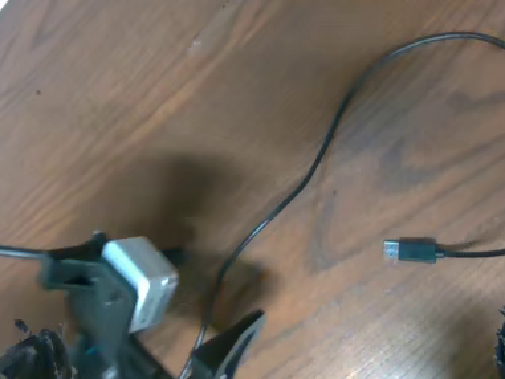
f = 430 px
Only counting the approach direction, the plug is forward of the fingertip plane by 21.7 cm.
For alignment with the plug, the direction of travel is right.
